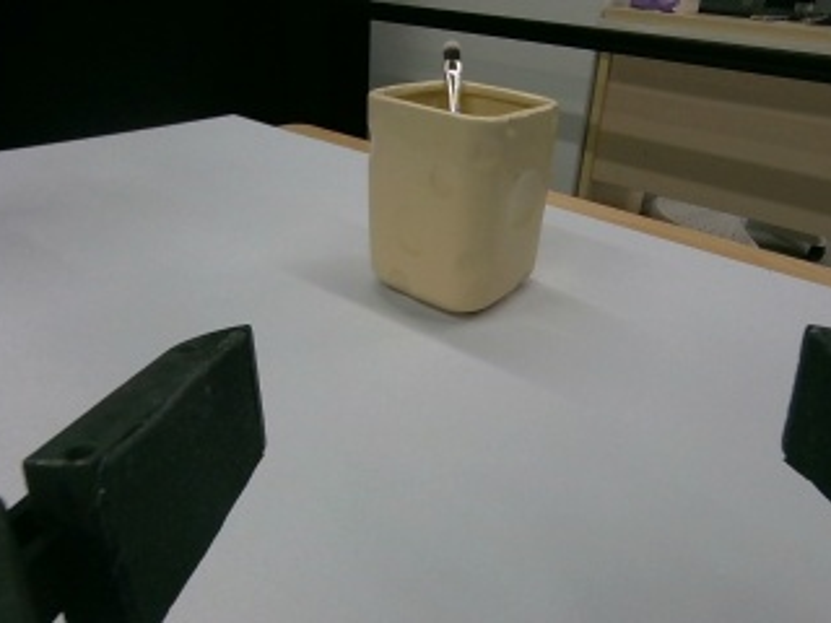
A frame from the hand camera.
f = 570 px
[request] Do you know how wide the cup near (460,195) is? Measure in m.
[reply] 0.095 m
